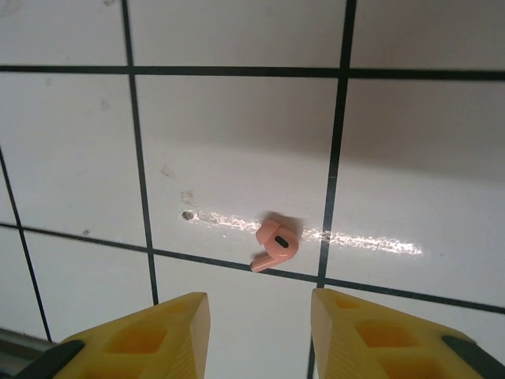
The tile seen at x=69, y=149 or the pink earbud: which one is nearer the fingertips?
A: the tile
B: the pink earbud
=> B
